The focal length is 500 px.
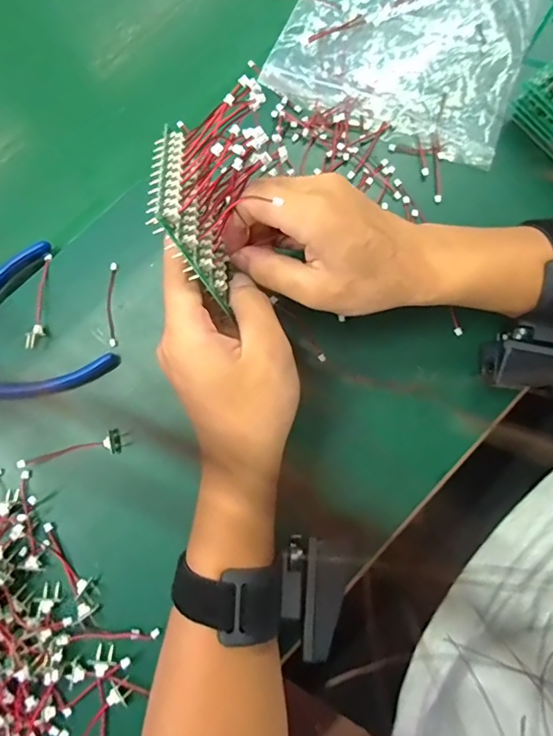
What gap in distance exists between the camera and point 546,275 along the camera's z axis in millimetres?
268

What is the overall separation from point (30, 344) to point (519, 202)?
35.1cm

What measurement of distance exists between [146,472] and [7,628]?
11.1cm

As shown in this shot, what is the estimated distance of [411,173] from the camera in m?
0.34

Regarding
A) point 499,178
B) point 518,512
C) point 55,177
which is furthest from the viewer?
point 518,512

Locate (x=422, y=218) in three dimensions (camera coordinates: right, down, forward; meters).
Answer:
(0.104, -0.107, 0.337)

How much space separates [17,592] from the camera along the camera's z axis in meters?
0.33

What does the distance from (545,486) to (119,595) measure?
37.0 centimetres

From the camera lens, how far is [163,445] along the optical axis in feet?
1.13

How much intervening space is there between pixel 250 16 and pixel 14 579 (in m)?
0.42

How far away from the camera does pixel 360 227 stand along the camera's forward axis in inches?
9.96

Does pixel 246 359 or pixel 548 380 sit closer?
pixel 246 359

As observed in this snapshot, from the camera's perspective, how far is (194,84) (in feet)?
1.22

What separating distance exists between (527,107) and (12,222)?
1.239 ft

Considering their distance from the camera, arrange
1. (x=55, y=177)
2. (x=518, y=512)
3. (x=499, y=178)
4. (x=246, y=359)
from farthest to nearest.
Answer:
(x=518, y=512) → (x=55, y=177) → (x=499, y=178) → (x=246, y=359)

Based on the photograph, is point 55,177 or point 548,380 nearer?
point 548,380

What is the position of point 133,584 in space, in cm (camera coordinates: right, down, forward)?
(-8.9, 13.3, 33.3)

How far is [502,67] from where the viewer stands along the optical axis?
342 millimetres

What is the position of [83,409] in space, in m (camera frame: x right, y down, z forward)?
(-0.127, 0.026, 0.342)

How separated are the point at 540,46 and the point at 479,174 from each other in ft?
0.39

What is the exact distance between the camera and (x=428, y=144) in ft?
1.12

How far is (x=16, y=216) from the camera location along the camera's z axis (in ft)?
1.21
